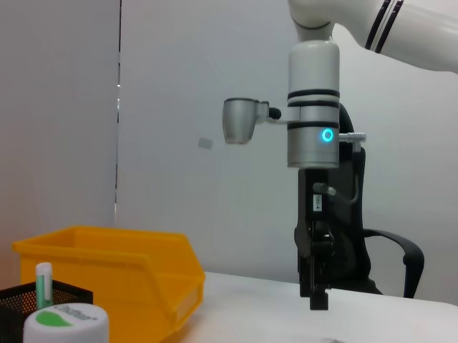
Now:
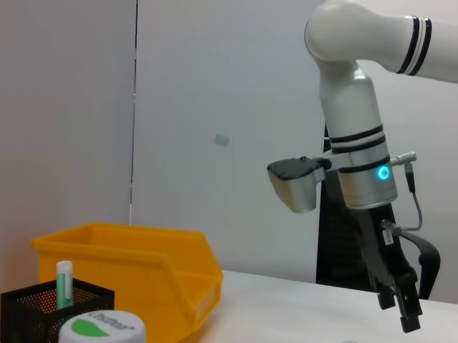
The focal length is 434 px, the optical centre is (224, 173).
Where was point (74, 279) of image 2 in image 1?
[53, 281]
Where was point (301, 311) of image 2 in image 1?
[283, 311]
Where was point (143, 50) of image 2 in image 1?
[127, 54]
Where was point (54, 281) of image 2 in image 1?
[34, 283]
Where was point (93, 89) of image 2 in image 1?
[76, 93]
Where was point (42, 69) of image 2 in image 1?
[23, 74]
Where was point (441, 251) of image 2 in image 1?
[426, 252]
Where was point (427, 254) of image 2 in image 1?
[411, 254]
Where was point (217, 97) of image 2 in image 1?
[201, 101]
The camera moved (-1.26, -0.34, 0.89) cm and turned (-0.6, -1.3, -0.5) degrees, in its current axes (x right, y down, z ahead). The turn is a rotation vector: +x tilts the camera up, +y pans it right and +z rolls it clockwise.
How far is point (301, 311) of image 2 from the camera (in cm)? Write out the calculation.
Same point in image 1: (283, 311)
Lens distortion: small
Without the rotation = (283, 311) rotated by (0.6, 1.3, 0.5) degrees = (292, 307)
Disparity in x = 292 - 301 = -9 px, too small to triangulate
Estimated depth: about 67.1 cm
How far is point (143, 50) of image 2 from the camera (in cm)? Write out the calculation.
Same point in image 1: (127, 54)
Lens distortion: small
Without the rotation = (127, 54) rotated by (0.6, 1.3, 0.5) degrees = (138, 49)
Disparity in x = 138 - 143 = -5 px, too small to triangulate
Estimated depth: about 92.3 cm
